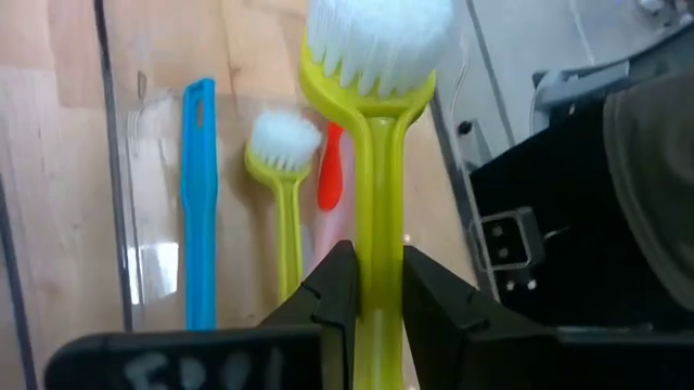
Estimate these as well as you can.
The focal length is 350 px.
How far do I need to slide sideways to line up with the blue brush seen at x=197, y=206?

Approximately 88 millimetres left.

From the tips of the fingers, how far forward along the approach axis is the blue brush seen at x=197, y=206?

Still 71 millimetres.

